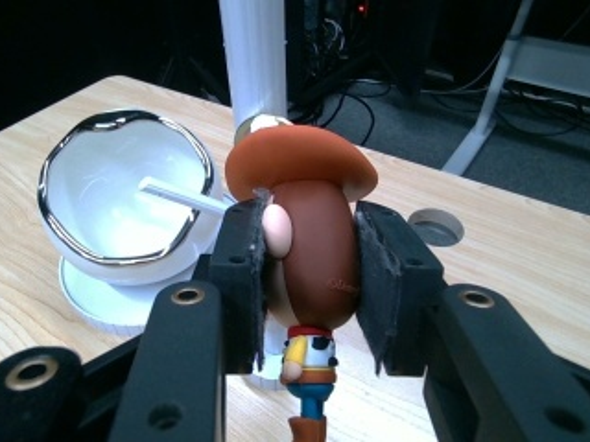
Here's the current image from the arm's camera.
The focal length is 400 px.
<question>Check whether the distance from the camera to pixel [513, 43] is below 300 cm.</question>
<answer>Yep</answer>
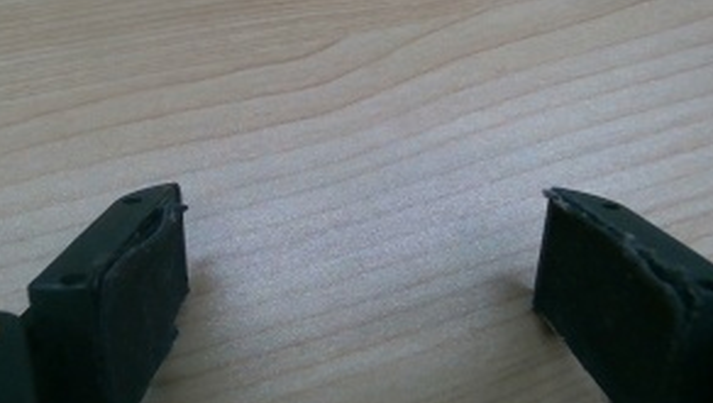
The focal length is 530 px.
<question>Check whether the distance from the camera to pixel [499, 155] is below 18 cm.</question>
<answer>Yep</answer>
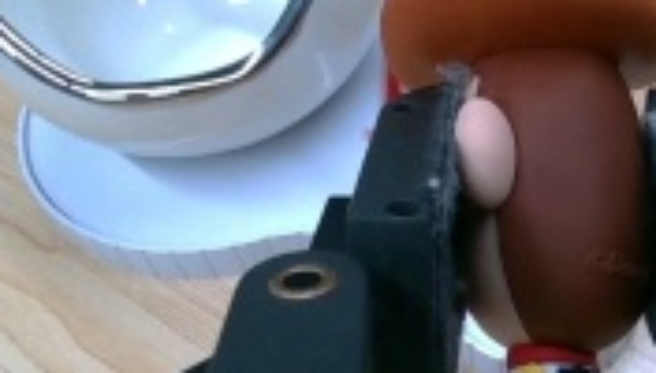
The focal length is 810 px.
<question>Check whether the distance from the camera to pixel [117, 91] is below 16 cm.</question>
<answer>Nope</answer>
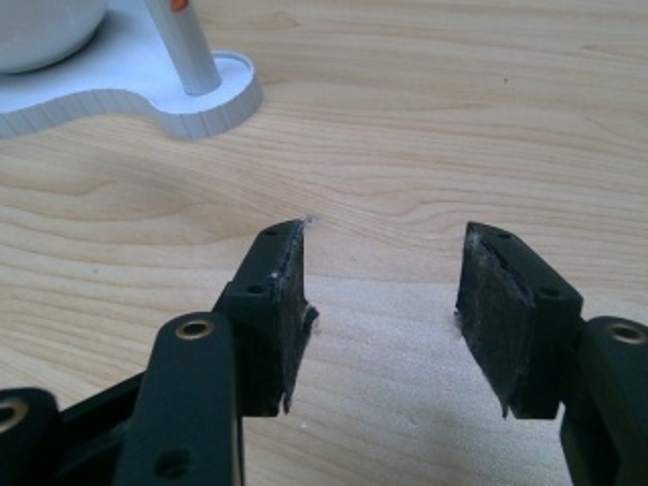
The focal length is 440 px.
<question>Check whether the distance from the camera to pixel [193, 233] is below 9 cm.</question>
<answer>Nope</answer>
